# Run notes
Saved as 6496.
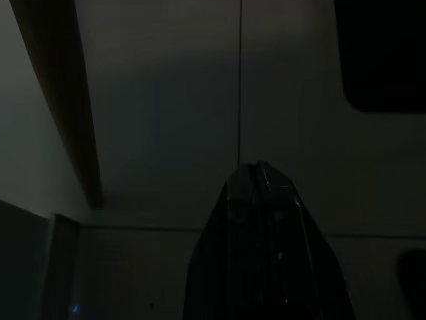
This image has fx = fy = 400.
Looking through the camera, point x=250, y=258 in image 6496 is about 72 mm away.
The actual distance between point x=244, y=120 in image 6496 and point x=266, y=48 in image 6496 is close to 166 mm.
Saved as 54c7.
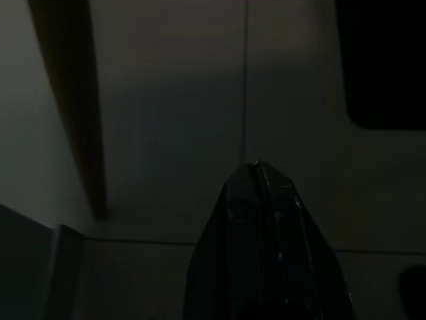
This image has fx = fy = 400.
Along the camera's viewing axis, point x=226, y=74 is 821 mm out.
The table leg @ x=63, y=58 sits 380 mm from the camera.
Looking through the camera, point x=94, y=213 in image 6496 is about 705 mm away.
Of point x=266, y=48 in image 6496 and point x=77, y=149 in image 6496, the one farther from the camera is point x=266, y=48 in image 6496.
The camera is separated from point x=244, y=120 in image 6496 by 764 mm.
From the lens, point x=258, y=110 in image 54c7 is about 795 mm away.
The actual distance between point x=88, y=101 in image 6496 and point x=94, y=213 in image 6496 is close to 295 mm.
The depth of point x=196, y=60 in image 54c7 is 832 mm.
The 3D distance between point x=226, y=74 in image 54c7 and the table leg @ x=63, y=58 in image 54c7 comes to 480 mm.
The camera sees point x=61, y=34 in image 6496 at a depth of 350 mm.
